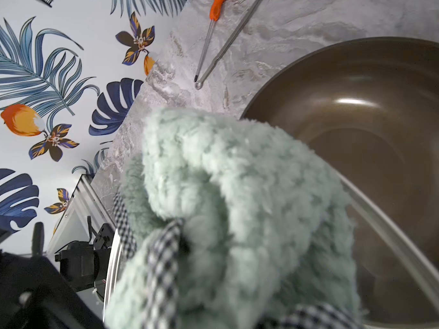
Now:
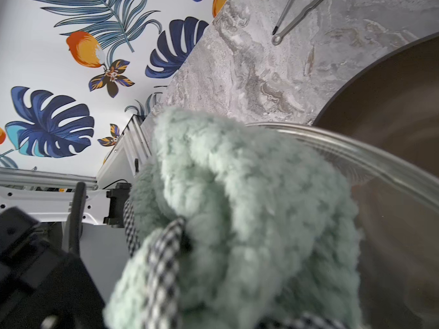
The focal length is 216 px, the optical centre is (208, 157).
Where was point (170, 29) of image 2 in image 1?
[108, 90]
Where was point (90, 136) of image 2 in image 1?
[36, 206]
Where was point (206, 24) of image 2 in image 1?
[141, 82]
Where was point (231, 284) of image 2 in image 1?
moved
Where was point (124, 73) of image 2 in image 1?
[67, 136]
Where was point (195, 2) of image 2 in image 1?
[127, 65]
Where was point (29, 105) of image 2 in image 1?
out of view
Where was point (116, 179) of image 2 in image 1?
[68, 242]
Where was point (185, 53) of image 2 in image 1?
[126, 108]
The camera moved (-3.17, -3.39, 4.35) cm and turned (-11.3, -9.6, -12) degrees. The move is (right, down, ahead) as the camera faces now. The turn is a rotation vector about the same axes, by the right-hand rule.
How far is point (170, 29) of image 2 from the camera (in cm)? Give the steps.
In image 1: (108, 90)
Lens distortion: small, but non-square pixels can throw off triangulation
Depth by eye ~ 57.4 cm
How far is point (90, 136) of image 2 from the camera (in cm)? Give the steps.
In image 1: (36, 206)
Lens distortion: small
Corrected for the turn = (36, 206) rotated by (11.3, 9.6, 12) degrees = (88, 131)
Disparity in y = 131 - 136 = -5 px, too small to triangulate
Depth by eye ~ 68.9 cm
